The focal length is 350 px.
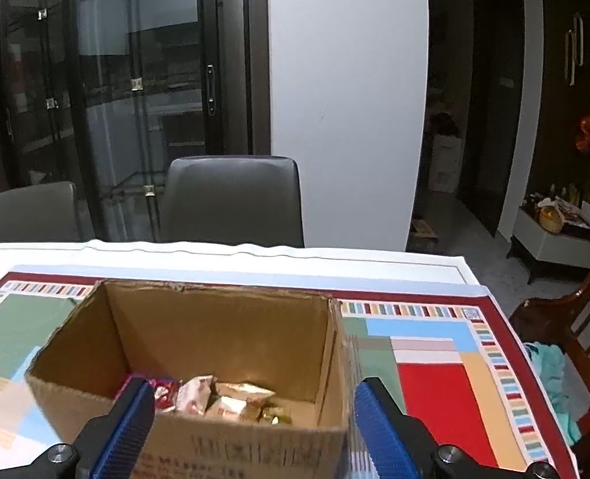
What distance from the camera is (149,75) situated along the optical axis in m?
1.32

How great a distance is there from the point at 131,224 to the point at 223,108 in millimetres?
771

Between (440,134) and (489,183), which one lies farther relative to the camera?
(440,134)

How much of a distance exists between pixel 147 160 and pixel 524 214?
2.29 m

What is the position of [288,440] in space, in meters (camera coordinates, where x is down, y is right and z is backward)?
(0.113, -0.001, -0.179)

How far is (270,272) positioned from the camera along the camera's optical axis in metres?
0.61

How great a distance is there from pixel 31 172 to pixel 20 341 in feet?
5.41

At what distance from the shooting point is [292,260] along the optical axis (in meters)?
0.65

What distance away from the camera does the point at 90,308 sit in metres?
0.29

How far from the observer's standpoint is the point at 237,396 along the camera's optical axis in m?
0.32

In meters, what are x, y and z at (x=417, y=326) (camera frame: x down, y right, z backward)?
(0.124, 0.184, -0.493)

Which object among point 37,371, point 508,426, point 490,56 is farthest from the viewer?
point 490,56

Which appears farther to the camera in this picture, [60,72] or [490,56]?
[490,56]

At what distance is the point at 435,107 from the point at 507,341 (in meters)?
3.41

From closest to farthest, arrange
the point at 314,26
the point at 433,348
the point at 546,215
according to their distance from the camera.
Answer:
the point at 433,348 → the point at 314,26 → the point at 546,215

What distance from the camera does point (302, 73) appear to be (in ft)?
3.97

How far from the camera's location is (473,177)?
3.05 meters

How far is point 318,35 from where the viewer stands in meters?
1.14

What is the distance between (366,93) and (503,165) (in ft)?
6.07

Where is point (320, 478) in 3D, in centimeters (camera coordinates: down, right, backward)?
(15.8, 2.1, -19.8)

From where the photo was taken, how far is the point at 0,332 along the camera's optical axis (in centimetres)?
42.1

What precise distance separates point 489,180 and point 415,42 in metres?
2.00

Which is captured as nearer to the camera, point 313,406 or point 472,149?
point 313,406
